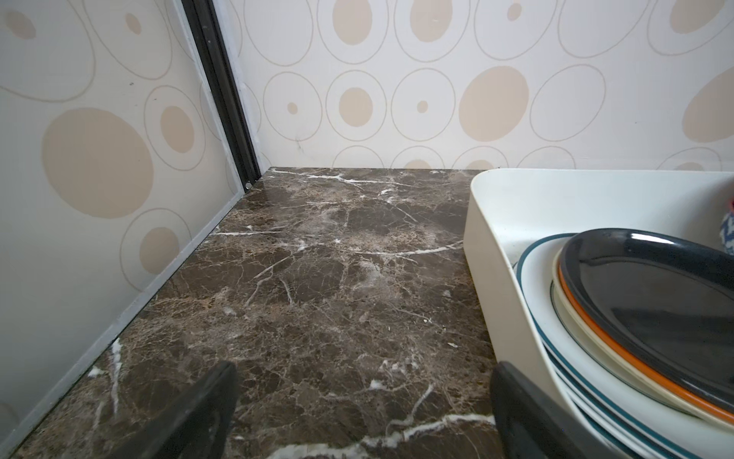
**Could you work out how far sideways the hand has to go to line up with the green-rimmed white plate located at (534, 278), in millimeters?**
right: 146 mm

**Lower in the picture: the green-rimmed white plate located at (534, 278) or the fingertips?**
the fingertips

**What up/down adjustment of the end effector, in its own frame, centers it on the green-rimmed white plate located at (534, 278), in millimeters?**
down: 43 mm

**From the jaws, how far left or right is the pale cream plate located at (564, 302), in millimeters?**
right: 145 mm

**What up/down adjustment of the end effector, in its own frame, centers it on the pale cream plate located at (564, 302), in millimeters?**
down: 38 mm

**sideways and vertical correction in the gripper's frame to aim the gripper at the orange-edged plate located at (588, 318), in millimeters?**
right: 147 mm, down: 34 mm

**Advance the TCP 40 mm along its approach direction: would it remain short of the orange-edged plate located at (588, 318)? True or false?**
true

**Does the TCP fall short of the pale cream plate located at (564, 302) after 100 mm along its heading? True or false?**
false

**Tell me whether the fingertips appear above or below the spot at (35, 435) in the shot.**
above

